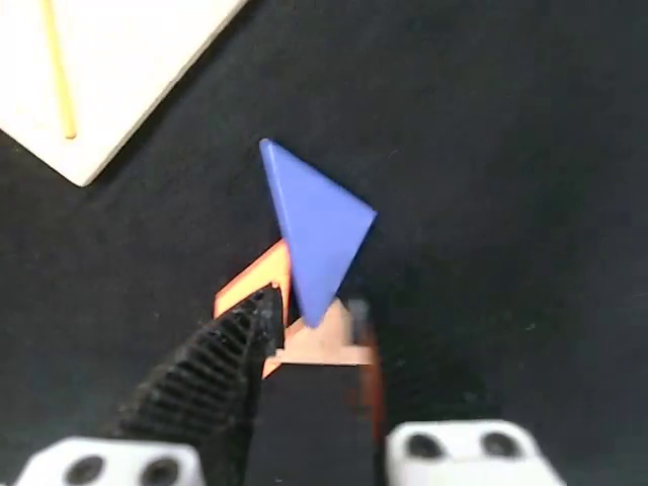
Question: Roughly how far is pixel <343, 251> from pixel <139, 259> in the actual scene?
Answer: Somewhere around 2.8 in.

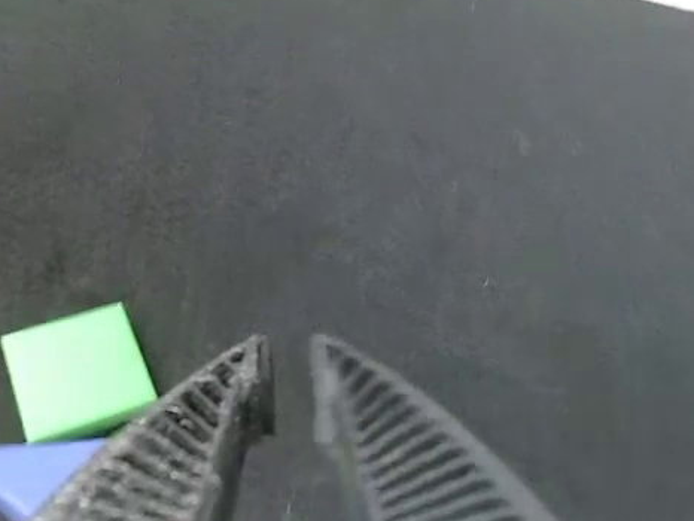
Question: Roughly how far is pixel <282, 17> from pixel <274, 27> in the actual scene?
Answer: Somewhere around 0.4 in.

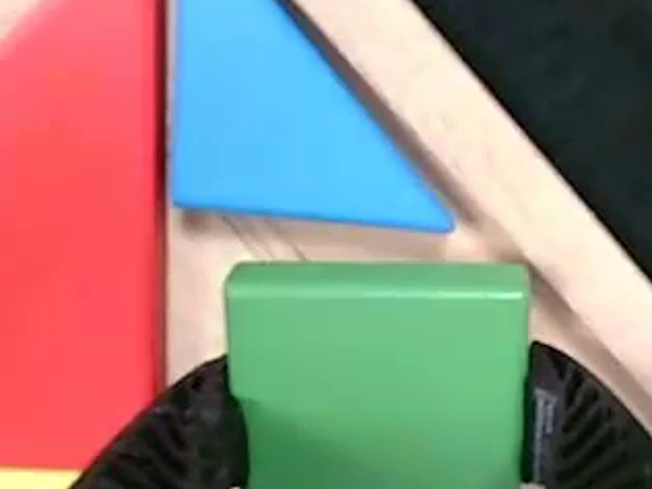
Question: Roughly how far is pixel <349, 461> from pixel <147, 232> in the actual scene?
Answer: Somewhere around 1.6 in.

